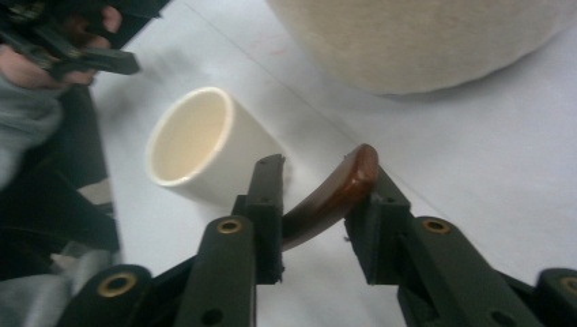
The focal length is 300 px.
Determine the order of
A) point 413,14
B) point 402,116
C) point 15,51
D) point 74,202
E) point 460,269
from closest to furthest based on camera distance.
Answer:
point 460,269, point 413,14, point 402,116, point 15,51, point 74,202

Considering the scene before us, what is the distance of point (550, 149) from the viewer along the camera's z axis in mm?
135

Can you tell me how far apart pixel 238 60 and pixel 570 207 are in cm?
27.1

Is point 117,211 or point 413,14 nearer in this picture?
point 413,14

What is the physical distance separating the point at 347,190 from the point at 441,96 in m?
0.126

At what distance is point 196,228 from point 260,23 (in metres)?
0.216

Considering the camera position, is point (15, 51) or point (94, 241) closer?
point (15, 51)

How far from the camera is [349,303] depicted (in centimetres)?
14.9

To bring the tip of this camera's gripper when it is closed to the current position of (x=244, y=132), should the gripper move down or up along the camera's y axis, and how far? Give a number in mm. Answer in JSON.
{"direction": "up", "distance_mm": 22}

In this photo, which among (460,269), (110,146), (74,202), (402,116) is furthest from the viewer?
(74,202)

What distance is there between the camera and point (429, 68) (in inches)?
5.50

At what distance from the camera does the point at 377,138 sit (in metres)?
0.182

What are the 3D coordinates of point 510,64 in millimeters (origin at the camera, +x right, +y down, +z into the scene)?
(122, -54, 160)

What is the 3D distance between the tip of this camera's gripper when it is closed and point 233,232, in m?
0.049

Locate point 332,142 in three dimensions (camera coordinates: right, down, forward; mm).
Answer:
(30, -14, 197)

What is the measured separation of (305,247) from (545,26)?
15.5 cm

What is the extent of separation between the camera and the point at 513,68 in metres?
0.159

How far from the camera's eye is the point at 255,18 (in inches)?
12.53

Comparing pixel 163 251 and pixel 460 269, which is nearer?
pixel 460 269

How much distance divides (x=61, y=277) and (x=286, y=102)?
36.6 cm

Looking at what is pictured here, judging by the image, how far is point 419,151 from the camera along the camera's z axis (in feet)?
0.541

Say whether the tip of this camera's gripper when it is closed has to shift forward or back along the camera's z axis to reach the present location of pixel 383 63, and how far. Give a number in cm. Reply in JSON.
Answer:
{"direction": "forward", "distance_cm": 3.0}

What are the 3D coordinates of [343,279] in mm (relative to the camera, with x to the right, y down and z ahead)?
(29, 62, 155)

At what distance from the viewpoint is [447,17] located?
113mm

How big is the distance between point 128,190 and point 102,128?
0.141 metres

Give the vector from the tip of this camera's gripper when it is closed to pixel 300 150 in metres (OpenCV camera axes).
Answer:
(0.000, -0.015, 0.096)

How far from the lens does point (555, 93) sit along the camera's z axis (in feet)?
0.472
